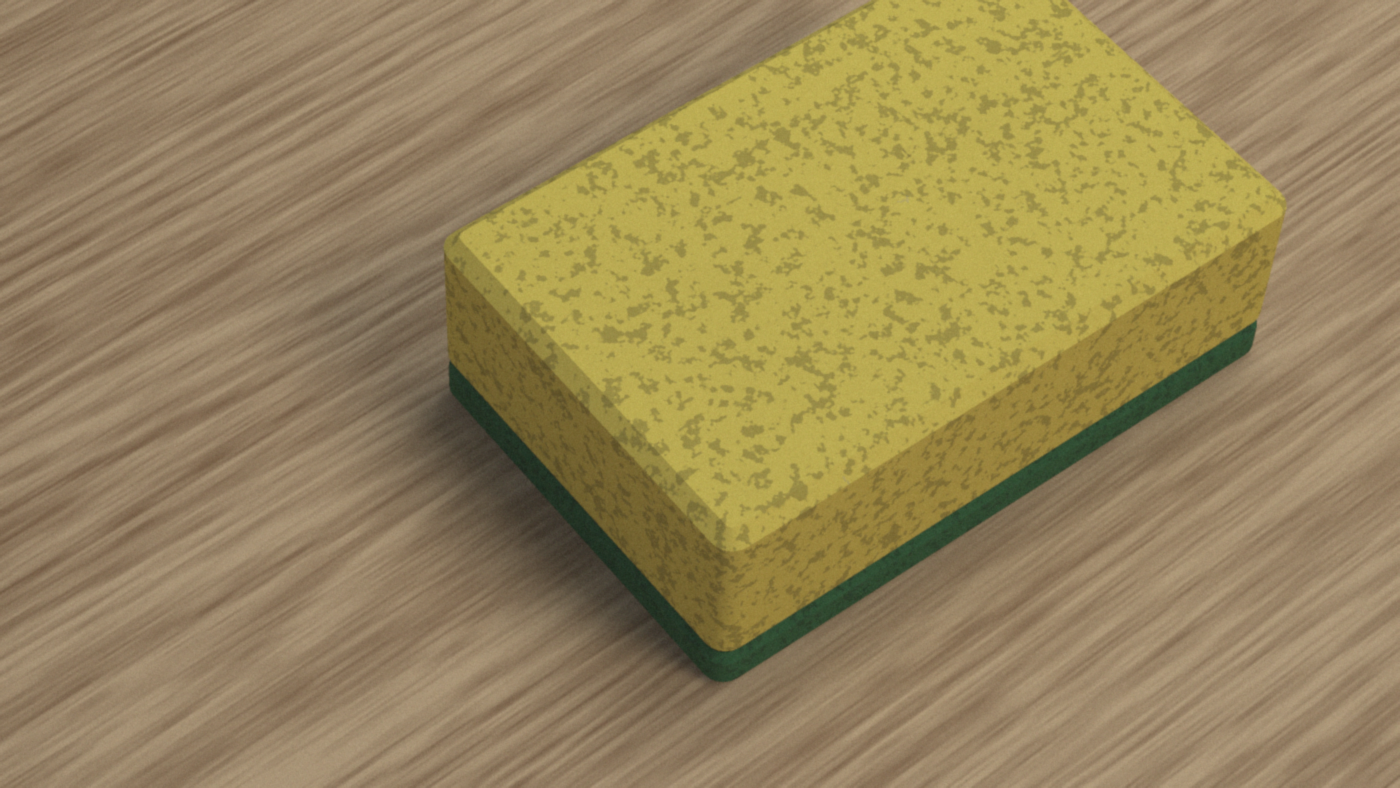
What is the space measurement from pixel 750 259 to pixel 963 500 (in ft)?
0.13

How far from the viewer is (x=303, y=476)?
46.3cm

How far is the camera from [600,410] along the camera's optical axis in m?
0.43

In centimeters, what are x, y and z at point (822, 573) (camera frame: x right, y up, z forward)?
(1.5, -2.2, 44.1)

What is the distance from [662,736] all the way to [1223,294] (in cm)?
9.2

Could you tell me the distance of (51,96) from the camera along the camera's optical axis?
501 millimetres

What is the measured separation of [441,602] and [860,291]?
65 millimetres

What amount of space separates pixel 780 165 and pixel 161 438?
3.43 inches

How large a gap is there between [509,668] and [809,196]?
0.07 meters

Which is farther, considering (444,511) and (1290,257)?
(1290,257)

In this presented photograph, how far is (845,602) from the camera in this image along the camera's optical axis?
451mm

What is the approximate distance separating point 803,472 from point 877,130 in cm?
5.5

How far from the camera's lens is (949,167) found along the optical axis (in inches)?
17.98

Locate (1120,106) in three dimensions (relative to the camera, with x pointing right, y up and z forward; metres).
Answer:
(0.054, 0.037, 0.464)

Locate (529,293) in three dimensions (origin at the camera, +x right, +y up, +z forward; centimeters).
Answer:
(-2.1, 1.2, 44.2)

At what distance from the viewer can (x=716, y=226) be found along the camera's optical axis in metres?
0.45

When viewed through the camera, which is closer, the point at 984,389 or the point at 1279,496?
the point at 984,389

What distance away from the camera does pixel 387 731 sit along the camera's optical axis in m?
0.44

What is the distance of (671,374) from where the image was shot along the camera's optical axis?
1.428 feet

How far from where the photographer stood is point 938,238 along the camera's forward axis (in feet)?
1.48
